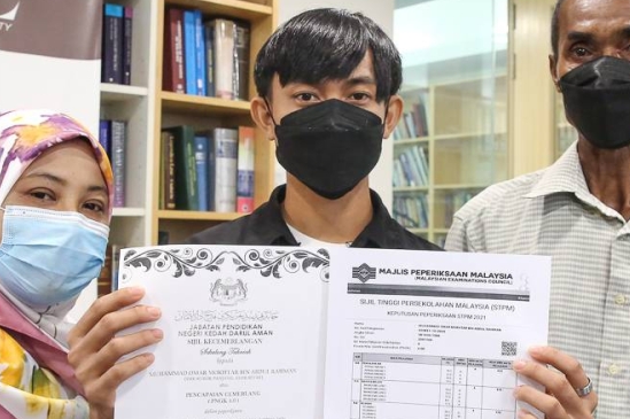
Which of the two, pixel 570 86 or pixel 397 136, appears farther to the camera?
pixel 397 136

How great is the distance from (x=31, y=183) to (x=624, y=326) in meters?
1.03

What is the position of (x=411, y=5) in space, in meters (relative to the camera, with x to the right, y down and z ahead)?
(0.73, -1.56, 5.79)

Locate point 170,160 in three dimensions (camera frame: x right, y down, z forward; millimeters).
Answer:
(-636, -216, 3262)

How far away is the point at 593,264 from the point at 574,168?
0.61ft

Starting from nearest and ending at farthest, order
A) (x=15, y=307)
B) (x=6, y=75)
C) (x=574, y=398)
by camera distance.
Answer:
(x=574, y=398) → (x=15, y=307) → (x=6, y=75)

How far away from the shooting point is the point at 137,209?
305 cm

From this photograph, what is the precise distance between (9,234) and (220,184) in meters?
2.10

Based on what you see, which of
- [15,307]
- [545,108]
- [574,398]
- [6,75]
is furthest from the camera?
[545,108]

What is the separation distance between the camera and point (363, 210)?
1377 millimetres

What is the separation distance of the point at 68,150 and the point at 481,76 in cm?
434

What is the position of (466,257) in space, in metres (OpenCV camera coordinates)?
(0.21, 0.07, 1.02)

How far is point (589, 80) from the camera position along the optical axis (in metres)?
1.37

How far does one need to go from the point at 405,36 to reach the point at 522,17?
1.04 metres

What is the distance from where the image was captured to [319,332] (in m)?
1.04

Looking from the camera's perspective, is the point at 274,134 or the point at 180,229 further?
the point at 180,229

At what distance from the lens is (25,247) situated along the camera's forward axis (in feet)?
4.10

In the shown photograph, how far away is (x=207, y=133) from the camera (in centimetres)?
341

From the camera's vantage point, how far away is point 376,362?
103 cm

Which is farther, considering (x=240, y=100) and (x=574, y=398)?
(x=240, y=100)

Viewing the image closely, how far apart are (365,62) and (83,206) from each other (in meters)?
0.57

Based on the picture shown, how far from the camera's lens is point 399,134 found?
569 centimetres

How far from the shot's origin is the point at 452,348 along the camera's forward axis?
1020 millimetres
